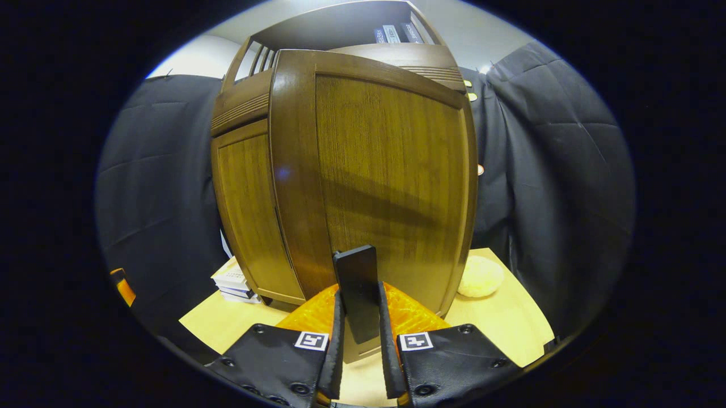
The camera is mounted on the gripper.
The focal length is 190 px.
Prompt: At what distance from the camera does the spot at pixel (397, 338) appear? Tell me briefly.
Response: It's roughly 6.4 centimetres from the lens.

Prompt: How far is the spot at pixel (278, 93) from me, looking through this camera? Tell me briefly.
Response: Estimated at 10.4 centimetres.

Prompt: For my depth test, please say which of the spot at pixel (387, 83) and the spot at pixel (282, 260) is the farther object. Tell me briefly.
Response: That's the spot at pixel (282, 260).

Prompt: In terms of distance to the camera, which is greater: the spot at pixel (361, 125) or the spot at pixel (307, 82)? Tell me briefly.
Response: I think the spot at pixel (361, 125).

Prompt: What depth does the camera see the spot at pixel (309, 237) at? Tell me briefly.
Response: Somewhere near 14.5 centimetres.

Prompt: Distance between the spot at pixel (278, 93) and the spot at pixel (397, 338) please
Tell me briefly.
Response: Somewhere around 19.5 centimetres.

